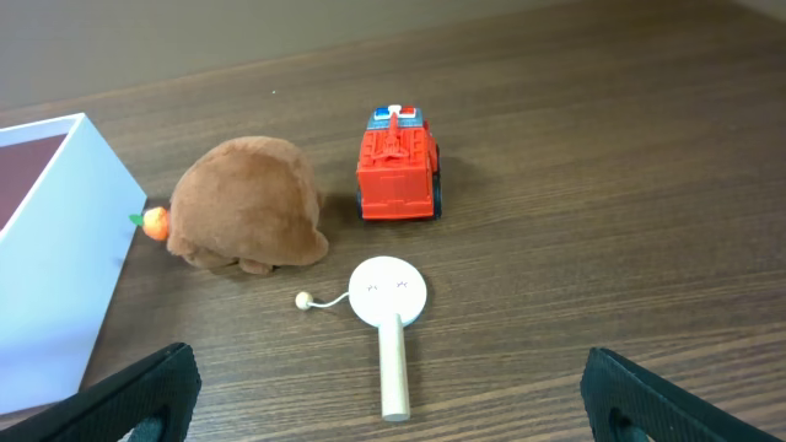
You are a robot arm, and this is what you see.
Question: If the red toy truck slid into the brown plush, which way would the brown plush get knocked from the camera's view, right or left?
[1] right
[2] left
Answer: [2] left

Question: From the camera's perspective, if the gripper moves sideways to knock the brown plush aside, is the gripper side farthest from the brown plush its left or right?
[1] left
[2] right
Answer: [2] right

